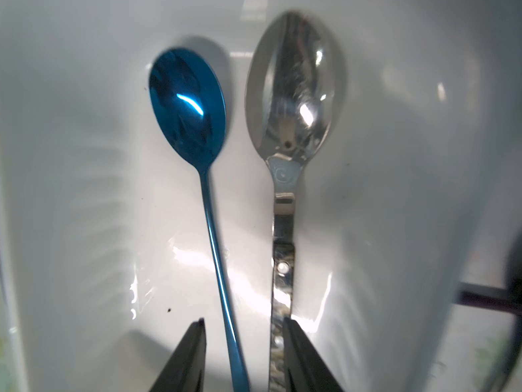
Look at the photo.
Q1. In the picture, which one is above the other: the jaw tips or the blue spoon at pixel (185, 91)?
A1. The blue spoon at pixel (185, 91).

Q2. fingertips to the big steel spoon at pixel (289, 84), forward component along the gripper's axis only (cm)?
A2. 5.5

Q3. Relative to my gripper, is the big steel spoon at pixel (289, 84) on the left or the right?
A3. right

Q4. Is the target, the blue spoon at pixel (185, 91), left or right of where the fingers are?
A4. left

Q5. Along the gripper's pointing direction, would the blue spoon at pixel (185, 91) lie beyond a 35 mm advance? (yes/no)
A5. Yes.

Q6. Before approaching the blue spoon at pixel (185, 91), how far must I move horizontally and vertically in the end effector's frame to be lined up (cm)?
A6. left 2.8, then up 8.2

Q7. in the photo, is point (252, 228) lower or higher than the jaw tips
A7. Higher.

